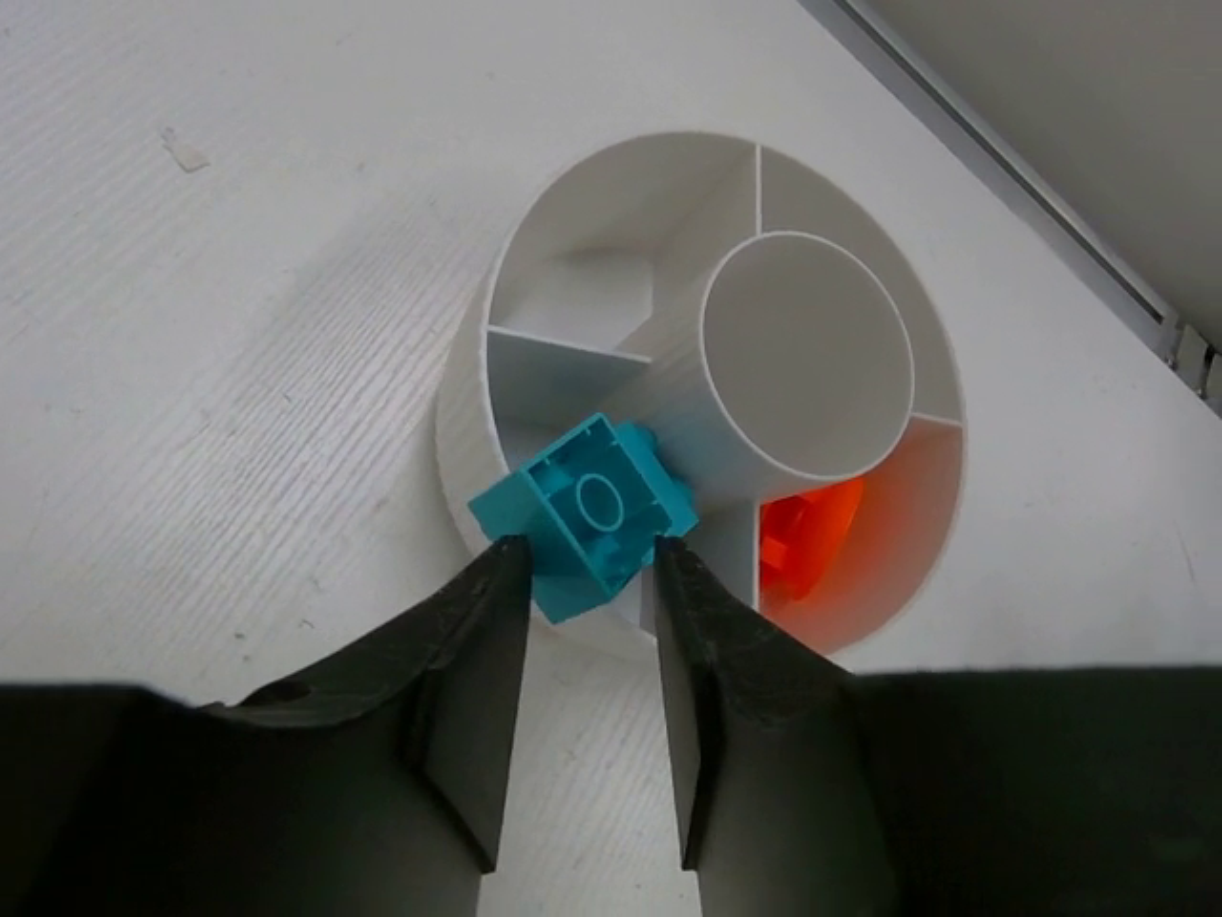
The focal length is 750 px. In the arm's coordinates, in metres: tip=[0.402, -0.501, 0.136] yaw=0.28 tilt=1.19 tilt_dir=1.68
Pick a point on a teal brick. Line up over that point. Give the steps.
Teal brick: at (585, 511)
Where the gripper would land: (587, 550)
Gap right in the picture ≈ 0.000 m
Gap up in the picture ≈ 0.008 m
Picture right, in the arm's axes = (cos(yaw), sin(yaw)) = (cos(0.28), sin(0.28)) = (0.961, 0.276)
Picture up, in the arm's axes = (-sin(yaw), cos(yaw)) = (-0.276, 0.961)
Move = gap right × picture right + gap up × picture up = 0.000 × (0.961, 0.276) + 0.008 × (-0.276, 0.961) = (-0.002, 0.008) m
Target = tip + move = (0.402, -0.501) + (-0.002, 0.008) = (0.400, -0.493) m
Length of the move = √((-0.002)² + 0.008²) = 0.008 m
Lined up before moving (within 0.02 m)? 0.008 < 0.02, so yes
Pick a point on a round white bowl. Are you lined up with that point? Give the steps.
Round white bowl: at (472, 373)
Where the gripper would land: (587, 550)
Gap right in the picture ≈ -0.021 m
Gap up in the picture ≈ 0.042 m
Picture right, in the arm's axes = (cos(yaw), sin(yaw)) = (cos(0.28), sin(0.28)) = (0.961, 0.276)
Picture up, in the arm's axes = (-sin(yaw), cos(yaw)) = (-0.276, 0.961)
Move = gap right × picture right + gap up × picture up = -0.021 × (0.961, 0.276) + 0.042 × (-0.276, 0.961) = (-0.032, 0.035) m
Target = tip + move = (0.402, -0.501) + (-0.032, 0.035) = (0.370, -0.466) m
Length of the move = √((-0.032)² + 0.035²) = 0.047 m
Lined up (within 0.02 m)? 0.047 ≥ 0.02, so no
